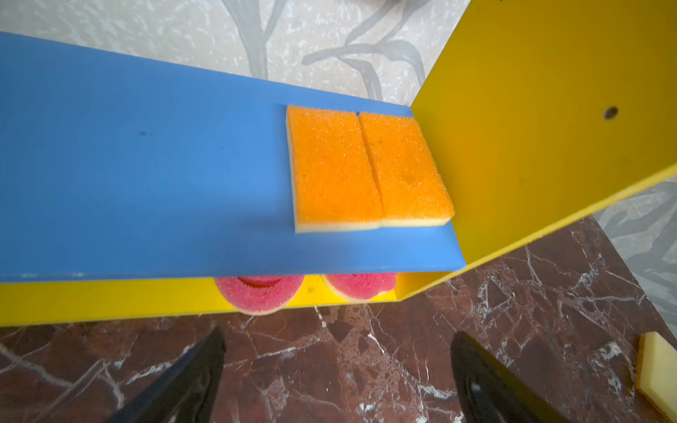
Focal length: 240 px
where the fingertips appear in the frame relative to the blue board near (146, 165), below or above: below
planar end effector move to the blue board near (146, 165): 6 inches to the left, 1 inch up
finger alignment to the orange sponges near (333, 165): 0 inches to the left, 1 inch up
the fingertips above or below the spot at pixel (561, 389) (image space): above
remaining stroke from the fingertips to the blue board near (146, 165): 5 inches
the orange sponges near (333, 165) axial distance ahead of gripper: 5 inches
